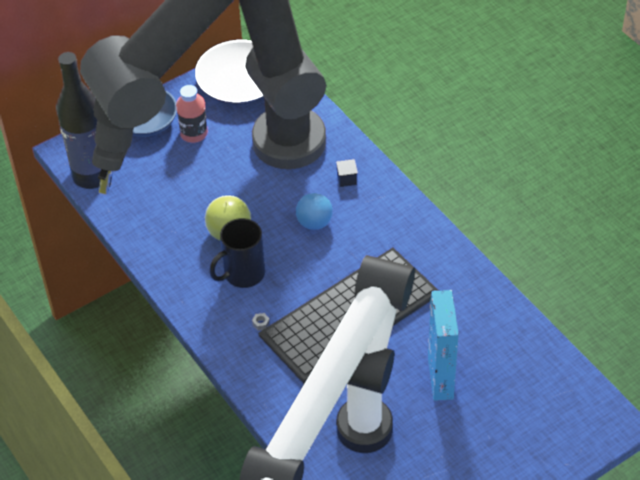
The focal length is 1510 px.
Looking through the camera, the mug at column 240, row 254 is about 2.59 meters away.
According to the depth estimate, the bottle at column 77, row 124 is 2.69 meters from the camera.
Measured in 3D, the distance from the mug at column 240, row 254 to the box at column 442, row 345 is 0.42 meters.
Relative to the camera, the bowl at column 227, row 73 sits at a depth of 3.00 meters.
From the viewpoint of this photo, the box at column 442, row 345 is 2.38 meters away.
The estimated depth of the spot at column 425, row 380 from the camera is 2.53 meters.
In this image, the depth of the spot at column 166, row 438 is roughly 3.27 meters.
